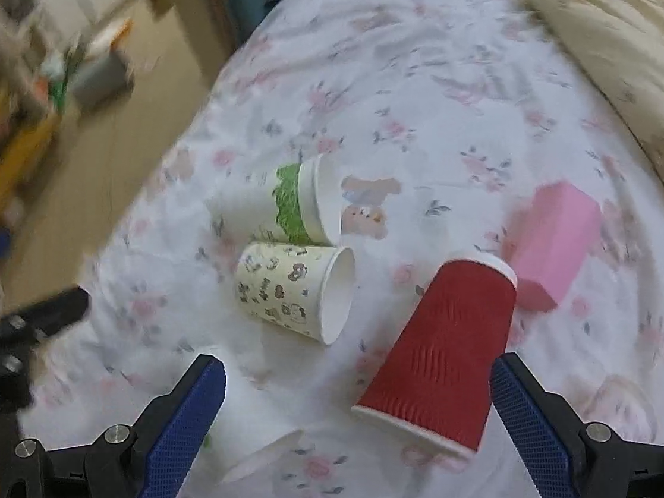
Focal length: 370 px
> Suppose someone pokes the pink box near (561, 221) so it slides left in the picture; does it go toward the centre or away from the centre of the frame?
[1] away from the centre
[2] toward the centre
[2] toward the centre
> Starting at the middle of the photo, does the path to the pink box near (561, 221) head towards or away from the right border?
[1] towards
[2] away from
[1] towards
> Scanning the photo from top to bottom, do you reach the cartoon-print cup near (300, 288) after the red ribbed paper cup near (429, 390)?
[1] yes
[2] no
[2] no
